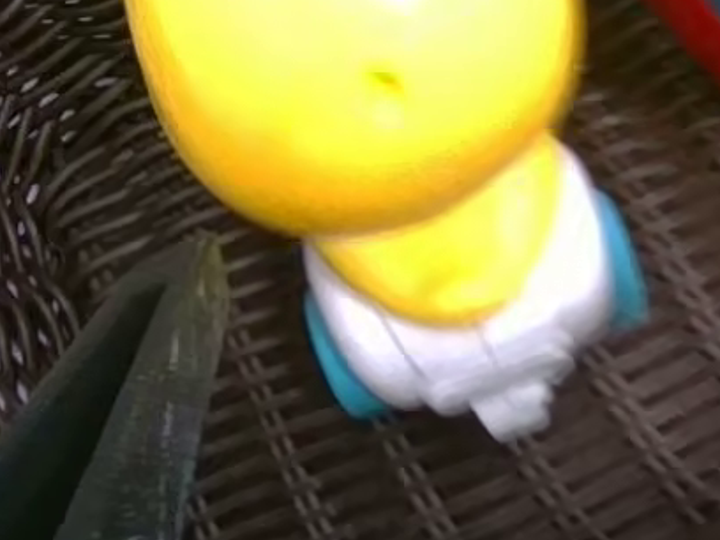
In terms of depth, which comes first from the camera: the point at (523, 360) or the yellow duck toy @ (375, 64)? The yellow duck toy @ (375, 64)
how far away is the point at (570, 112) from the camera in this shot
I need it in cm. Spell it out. Twenty-two centimetres
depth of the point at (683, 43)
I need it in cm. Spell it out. Twenty-one centimetres
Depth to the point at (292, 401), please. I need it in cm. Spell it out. Twenty-two centimetres
